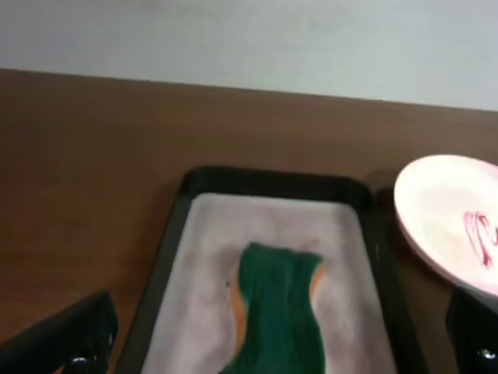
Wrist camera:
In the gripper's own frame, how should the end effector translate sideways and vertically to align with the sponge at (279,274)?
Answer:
0.3 centimetres left and 10.2 centimetres down
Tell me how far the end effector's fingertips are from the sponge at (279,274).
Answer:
16.8 centimetres
